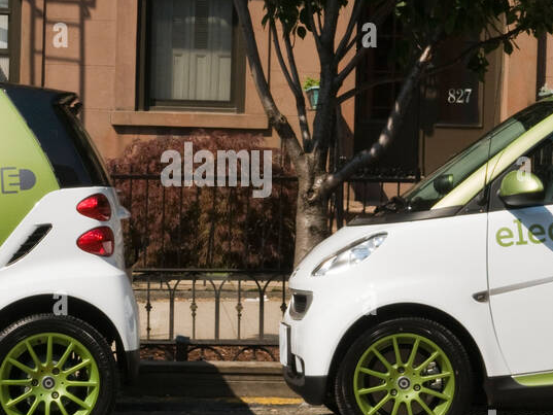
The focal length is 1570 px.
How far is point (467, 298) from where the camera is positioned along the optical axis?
26.6ft

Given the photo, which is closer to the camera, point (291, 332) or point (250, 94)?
point (291, 332)

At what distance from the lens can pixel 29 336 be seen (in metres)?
7.91

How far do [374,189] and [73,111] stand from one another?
24.5ft

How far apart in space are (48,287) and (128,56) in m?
8.67

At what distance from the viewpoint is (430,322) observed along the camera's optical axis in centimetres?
814

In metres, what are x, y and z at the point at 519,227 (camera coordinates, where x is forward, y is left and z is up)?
(8.17, -1.26, -0.10)

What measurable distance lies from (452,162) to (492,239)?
0.89 meters

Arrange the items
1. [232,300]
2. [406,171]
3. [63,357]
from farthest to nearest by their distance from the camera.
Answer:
[406,171] > [232,300] > [63,357]

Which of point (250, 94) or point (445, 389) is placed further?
point (250, 94)

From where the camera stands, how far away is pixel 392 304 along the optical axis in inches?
318

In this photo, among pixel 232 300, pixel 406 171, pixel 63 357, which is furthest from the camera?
pixel 406 171

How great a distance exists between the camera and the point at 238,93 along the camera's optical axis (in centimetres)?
1661

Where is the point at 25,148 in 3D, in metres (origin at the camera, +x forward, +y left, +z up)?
(8.03, 1.29, 0.30)

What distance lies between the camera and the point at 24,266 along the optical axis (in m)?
7.93

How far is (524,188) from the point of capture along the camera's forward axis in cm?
800

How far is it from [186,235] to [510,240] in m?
6.25

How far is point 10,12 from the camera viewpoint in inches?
647

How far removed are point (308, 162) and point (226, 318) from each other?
5.10 feet

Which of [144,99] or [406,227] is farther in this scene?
[144,99]

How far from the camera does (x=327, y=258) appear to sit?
8.44 meters

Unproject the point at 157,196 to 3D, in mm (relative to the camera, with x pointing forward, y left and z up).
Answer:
(14843, 1132, 107)

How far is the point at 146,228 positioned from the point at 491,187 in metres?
5.58
